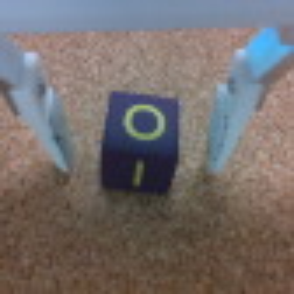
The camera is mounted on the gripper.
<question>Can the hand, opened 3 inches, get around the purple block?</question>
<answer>yes</answer>
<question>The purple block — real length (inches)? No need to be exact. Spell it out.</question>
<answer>two inches</answer>
